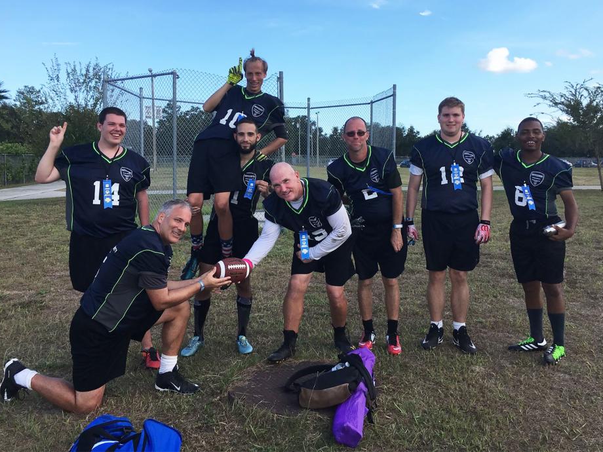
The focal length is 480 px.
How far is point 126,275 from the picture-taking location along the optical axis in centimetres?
331

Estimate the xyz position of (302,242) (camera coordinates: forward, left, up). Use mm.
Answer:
(4086, -8, -142)

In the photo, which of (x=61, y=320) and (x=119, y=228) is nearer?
(x=119, y=228)

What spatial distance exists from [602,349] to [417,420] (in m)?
2.31

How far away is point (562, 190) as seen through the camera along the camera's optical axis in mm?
4135

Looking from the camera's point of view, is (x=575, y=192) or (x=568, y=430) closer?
(x=568, y=430)

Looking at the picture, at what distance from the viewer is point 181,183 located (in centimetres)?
1073

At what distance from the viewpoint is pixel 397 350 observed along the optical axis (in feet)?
14.3

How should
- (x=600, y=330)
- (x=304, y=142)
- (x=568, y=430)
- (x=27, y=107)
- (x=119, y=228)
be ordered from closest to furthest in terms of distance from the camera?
(x=568, y=430), (x=119, y=228), (x=600, y=330), (x=304, y=142), (x=27, y=107)

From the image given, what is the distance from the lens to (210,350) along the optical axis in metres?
4.49

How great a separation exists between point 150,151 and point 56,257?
110 inches

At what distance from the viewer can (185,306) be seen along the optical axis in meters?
3.85

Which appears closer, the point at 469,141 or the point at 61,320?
the point at 469,141

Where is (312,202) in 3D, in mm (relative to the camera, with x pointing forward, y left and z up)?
(3975, -89, 198)

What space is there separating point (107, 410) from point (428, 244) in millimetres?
2994

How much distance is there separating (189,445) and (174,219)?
1484 mm

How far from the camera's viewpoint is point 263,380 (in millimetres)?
3838

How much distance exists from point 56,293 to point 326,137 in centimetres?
792

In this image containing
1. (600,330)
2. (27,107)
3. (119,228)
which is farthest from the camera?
(27,107)

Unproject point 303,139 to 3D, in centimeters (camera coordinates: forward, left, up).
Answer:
(1292, -4, 233)

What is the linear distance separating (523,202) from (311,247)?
1.90 m

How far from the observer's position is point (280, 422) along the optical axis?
322 cm

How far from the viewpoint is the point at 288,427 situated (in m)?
3.18
